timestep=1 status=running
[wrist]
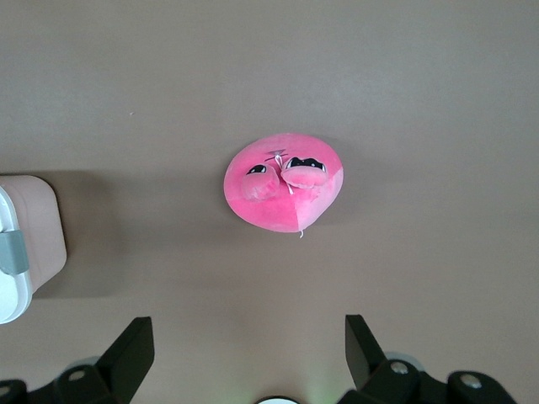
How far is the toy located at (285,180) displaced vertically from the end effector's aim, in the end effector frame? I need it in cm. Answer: up: 6 cm
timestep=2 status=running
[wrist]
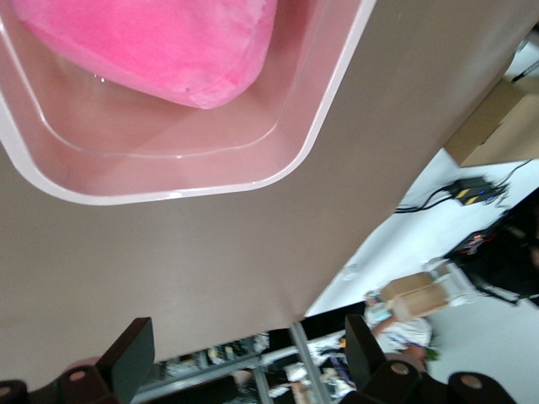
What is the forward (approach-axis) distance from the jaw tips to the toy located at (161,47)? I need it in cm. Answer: 13 cm
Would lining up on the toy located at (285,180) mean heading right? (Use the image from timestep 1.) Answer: yes
